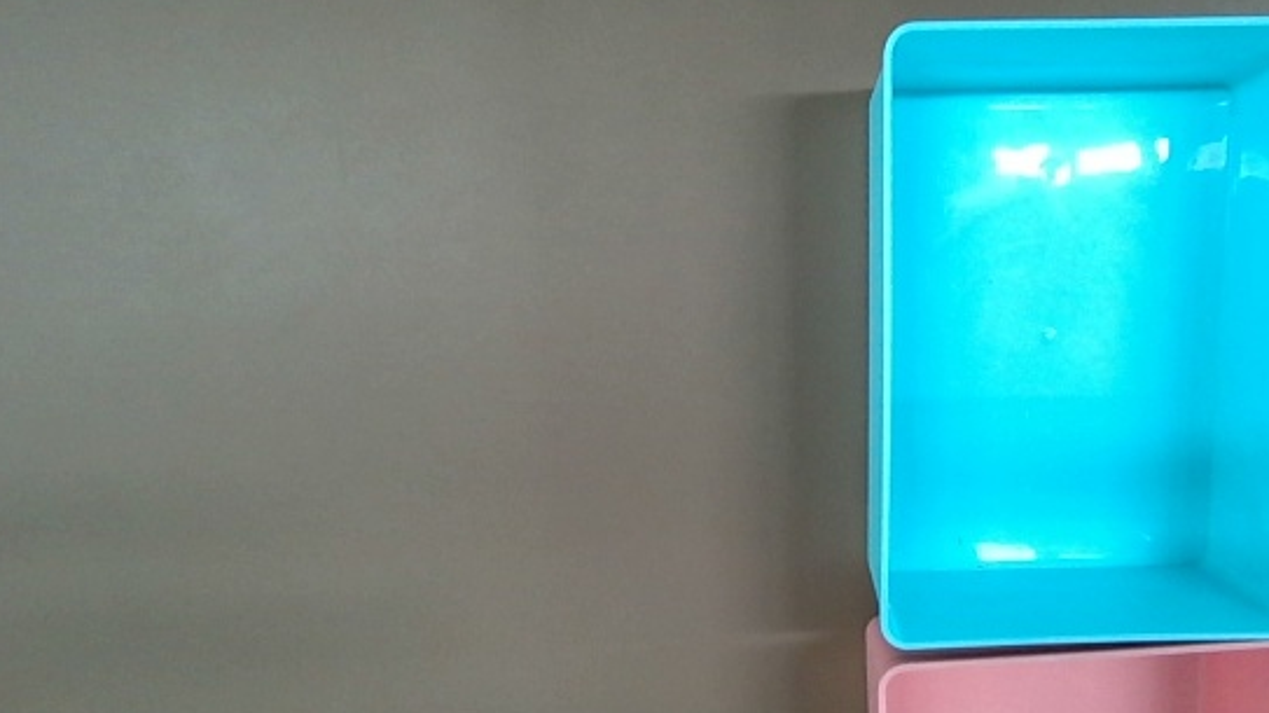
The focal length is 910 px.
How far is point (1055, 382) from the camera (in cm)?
56.1
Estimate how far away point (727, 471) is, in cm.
56.7
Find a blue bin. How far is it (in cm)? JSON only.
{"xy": [1118, 202], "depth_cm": 54.5}
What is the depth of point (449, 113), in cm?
53.4
